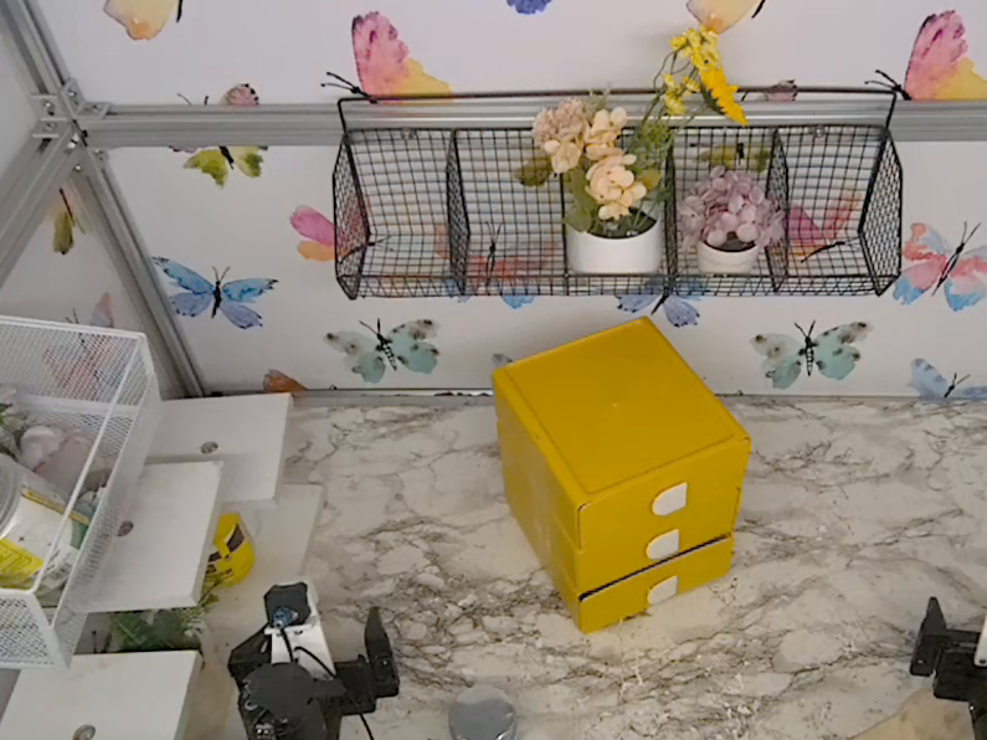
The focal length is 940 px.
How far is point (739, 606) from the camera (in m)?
1.041
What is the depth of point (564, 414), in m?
0.920
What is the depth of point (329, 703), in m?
0.798
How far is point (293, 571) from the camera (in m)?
1.054
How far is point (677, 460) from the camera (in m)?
0.879
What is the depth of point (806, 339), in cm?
120.6
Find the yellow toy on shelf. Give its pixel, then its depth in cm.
(232, 544), 99.4 cm
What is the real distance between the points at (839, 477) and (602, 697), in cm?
42.2
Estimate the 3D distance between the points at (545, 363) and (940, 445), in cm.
54.6
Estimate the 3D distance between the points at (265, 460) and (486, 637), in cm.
29.9
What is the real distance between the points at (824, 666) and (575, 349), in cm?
42.5
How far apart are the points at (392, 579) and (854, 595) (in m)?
0.521
